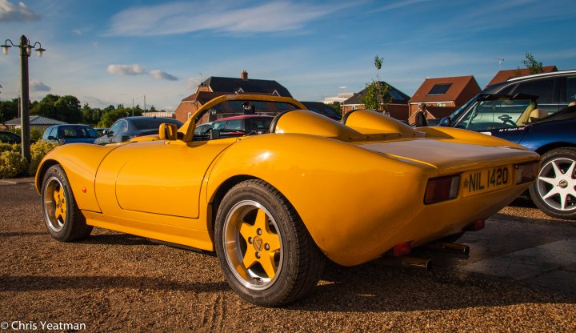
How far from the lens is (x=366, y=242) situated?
91.0 inches

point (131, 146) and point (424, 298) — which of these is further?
point (131, 146)

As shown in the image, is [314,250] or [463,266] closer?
[314,250]

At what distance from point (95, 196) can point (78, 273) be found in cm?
72

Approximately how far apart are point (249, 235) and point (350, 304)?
68 centimetres

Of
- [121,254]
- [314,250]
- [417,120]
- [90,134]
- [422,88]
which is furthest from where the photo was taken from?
[422,88]

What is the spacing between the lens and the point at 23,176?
11547 mm

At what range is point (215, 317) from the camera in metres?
2.46

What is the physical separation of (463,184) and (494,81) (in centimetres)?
4868

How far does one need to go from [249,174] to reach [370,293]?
99cm

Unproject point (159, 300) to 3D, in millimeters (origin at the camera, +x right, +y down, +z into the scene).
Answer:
(-735, 767, 2715)

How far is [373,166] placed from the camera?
2.21m

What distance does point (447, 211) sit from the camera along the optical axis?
7.67ft

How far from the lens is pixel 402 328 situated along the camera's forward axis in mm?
2246

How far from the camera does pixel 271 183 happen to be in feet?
8.15

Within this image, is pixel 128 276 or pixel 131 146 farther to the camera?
pixel 131 146

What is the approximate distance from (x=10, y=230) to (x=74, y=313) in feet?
8.95

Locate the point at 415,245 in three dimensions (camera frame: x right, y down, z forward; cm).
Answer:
(71, 44, 266)

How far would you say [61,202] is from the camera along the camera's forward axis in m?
4.30

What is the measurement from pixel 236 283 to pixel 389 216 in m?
1.01

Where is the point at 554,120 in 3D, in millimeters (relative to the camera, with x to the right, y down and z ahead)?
(2858, -493, 5082)

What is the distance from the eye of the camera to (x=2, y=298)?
9.09 ft

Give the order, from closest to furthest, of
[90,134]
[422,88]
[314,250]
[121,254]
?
[314,250] < [121,254] < [90,134] < [422,88]
